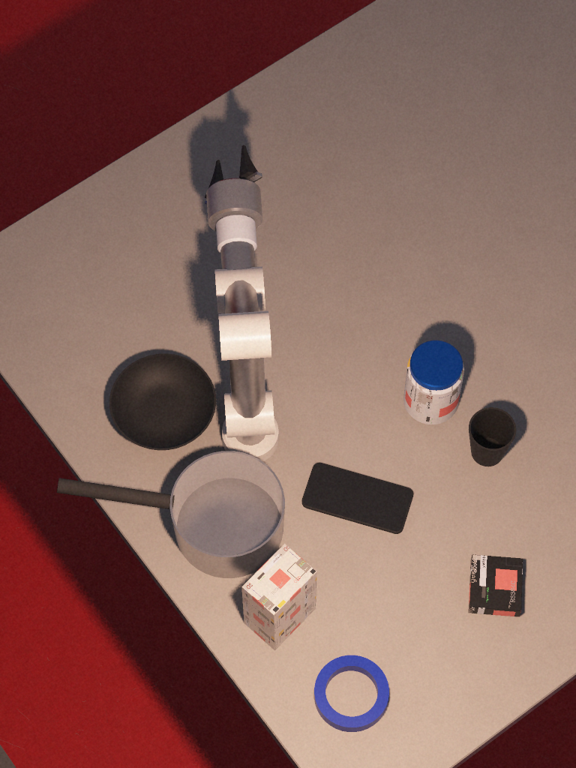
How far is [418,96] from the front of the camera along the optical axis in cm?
332.8

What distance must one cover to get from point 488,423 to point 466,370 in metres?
0.124

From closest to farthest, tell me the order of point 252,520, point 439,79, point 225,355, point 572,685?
point 225,355
point 252,520
point 439,79
point 572,685

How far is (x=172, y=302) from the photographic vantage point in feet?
10.358

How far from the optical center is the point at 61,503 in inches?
150.33

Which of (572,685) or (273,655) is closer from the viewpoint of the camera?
(273,655)

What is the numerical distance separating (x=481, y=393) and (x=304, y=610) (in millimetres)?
470

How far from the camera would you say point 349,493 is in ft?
9.853

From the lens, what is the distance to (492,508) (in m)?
3.001

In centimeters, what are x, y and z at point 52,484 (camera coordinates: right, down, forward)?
(-46.0, 19.7, 383.6)

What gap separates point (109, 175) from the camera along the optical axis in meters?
3.261

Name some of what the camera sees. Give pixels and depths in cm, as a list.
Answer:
- bowl (163,401): 307.6 cm
- jar (433,382): 294.5 cm

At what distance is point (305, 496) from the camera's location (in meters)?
3.002

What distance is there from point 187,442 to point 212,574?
21.2 cm

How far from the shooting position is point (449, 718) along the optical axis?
285.8 cm

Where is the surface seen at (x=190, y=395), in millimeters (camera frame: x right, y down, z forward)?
(-153, 18, 3079)

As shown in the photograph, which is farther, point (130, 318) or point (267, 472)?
point (130, 318)

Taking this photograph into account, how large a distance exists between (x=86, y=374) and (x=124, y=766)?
867mm
